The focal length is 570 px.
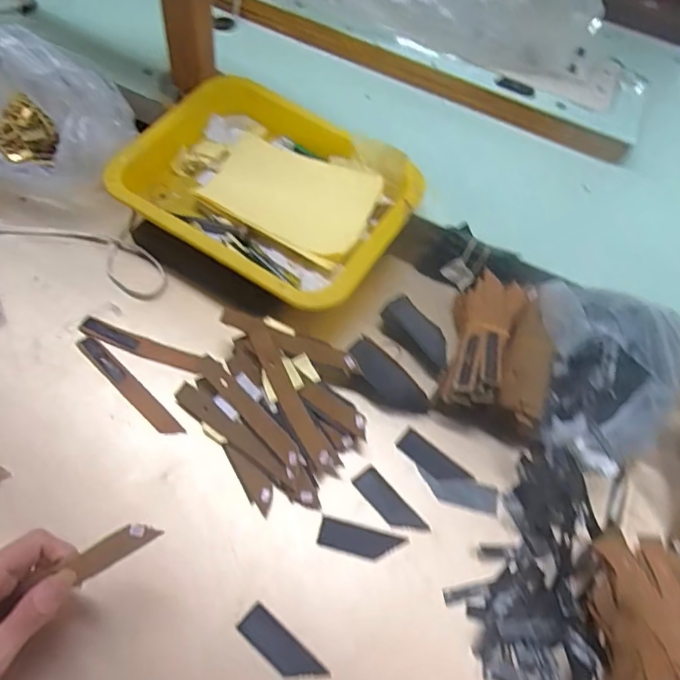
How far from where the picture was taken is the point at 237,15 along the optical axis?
0.694 meters

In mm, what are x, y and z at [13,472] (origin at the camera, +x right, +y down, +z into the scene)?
(-243, 98, 421)

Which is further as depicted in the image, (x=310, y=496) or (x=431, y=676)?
(x=310, y=496)

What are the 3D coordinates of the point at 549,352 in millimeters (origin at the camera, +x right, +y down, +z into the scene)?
(178, 11, 480)

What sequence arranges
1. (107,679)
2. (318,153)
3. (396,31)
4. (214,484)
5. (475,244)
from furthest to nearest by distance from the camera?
(396,31) → (318,153) → (475,244) → (214,484) → (107,679)

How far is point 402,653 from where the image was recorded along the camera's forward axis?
1.264 feet

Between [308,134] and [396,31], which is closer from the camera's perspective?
[308,134]

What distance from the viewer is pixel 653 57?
740 mm

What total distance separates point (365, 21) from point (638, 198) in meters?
0.376

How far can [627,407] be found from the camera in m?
0.458

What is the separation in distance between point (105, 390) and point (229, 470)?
124 mm

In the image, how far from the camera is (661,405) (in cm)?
45.0

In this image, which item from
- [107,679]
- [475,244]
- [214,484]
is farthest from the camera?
[475,244]

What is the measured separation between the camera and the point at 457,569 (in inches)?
16.57

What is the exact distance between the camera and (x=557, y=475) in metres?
0.439

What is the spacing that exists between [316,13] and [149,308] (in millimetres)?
416

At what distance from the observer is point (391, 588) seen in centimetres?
40.7

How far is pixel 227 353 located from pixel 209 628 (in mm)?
210

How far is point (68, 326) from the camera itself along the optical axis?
48.4 centimetres

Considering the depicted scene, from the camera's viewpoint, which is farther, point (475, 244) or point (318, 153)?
point (318, 153)

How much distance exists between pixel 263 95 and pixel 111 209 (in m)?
0.191

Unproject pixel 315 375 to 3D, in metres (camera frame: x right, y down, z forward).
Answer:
(-0.021, 0.029, 0.472)

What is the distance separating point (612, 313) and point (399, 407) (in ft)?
0.660
